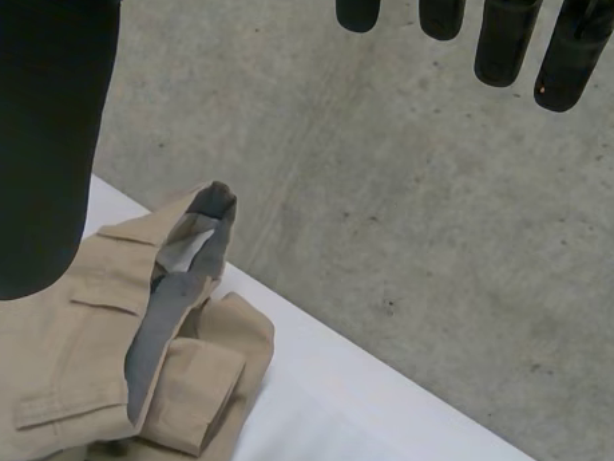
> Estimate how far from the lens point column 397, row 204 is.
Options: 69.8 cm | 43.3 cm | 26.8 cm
69.8 cm
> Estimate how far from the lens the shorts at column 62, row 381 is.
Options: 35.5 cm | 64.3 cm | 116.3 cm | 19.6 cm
35.5 cm
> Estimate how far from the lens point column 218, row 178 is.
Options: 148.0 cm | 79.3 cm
79.3 cm
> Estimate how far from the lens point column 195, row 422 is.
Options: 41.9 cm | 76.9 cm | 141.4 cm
41.9 cm
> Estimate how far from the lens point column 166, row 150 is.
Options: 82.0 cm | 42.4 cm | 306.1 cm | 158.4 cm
82.0 cm
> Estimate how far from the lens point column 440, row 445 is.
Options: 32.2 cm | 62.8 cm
62.8 cm
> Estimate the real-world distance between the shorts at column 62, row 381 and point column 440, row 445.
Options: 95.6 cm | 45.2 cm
45.2 cm
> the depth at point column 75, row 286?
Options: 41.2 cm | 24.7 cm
41.2 cm
